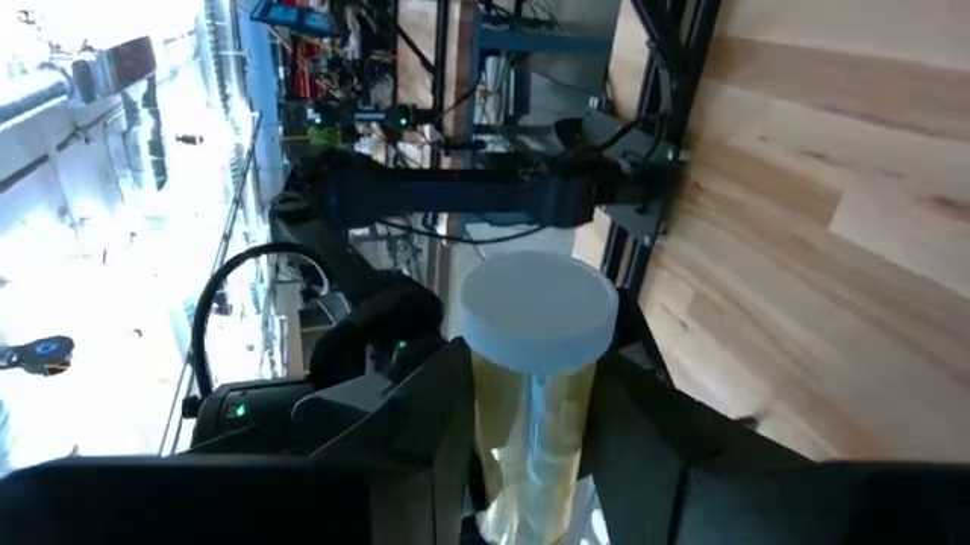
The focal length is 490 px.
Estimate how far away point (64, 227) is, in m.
3.973
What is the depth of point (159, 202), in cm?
499.0
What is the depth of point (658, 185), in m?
0.572
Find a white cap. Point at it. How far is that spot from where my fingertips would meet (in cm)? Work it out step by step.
Where the fingertips would meet: at (533, 362), depth: about 11.0 cm
White cap: at (537, 300), depth: about 8.9 cm
Forward = object depth - fingertip depth = 8.9 - 11.0 = -2.1 cm
Right of the fingertips: about -0.1 cm
Down from the fingertips: about -1.5 cm
Distance = sqrt(forward^2 + right^2 + down^2) = sqrt((-2.1)^2 + (-0.1)^2 + (-1.5)^2) = 2.6 cm
